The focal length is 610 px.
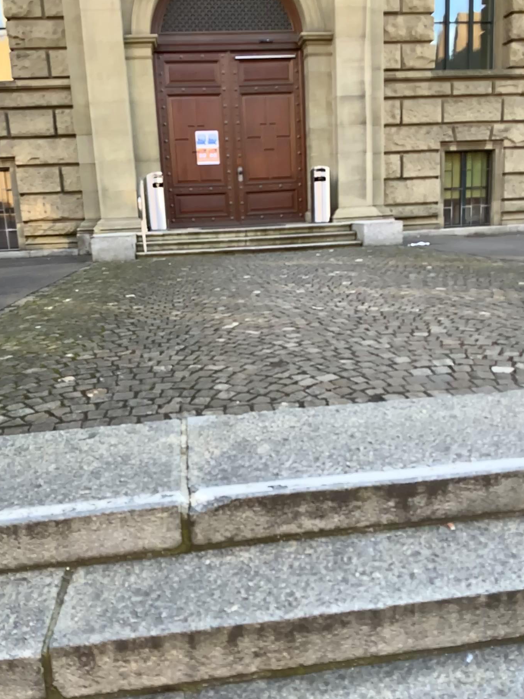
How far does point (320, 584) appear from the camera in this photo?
1.53 meters

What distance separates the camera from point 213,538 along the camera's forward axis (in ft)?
5.67

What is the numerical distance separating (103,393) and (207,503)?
3.87 ft

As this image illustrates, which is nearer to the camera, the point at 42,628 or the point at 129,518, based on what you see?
the point at 42,628

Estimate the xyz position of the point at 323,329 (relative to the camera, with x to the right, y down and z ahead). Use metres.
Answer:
(0.39, -0.12, 3.83)

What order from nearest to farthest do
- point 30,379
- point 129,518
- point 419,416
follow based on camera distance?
point 129,518 → point 419,416 → point 30,379

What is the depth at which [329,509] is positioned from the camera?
1769 millimetres

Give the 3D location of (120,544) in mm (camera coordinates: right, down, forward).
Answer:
(-392, 539, 1692)

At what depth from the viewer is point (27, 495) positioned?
1.80 meters

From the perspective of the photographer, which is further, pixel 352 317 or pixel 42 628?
pixel 352 317

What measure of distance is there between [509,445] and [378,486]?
504 millimetres

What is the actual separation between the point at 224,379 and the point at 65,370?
911mm

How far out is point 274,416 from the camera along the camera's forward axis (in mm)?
2350

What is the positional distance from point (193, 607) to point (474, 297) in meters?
3.62

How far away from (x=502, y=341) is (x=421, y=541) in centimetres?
190

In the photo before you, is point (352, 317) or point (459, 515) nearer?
point (459, 515)

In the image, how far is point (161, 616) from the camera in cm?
146

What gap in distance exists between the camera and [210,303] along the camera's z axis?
16.0 feet

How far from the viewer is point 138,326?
420cm

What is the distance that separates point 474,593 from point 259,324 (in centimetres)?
276

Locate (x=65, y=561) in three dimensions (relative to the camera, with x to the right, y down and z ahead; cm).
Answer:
(-54, 58, 167)

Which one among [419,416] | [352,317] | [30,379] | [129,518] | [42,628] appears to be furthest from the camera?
[352,317]

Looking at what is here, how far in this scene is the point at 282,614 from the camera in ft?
4.74
